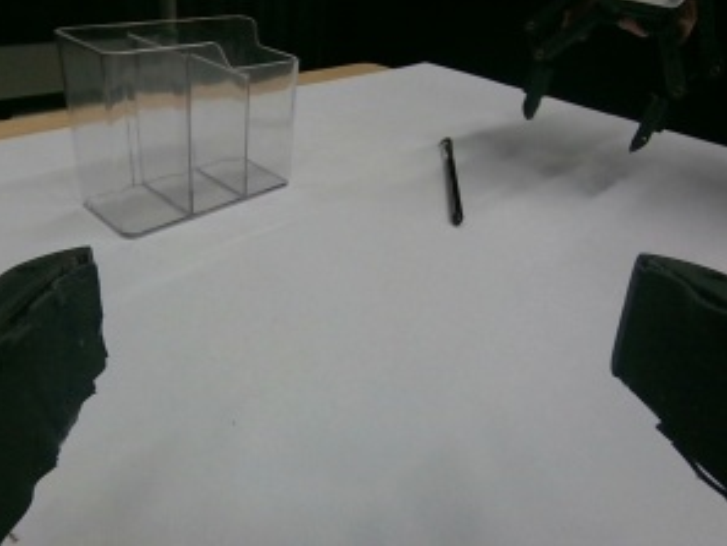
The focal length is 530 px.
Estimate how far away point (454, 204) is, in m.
0.36
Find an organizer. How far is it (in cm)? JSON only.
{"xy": [177, 86], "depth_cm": 27.6}
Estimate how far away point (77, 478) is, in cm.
17.6
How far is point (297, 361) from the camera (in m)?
0.23
